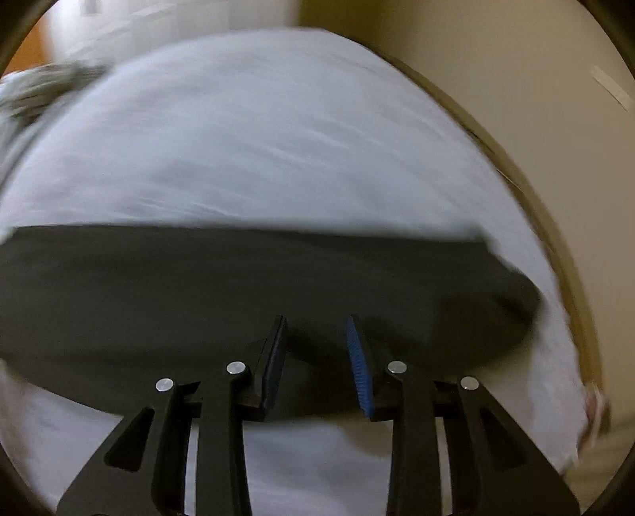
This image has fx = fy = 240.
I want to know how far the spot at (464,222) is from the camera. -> 222 mm
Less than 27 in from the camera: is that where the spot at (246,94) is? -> Yes
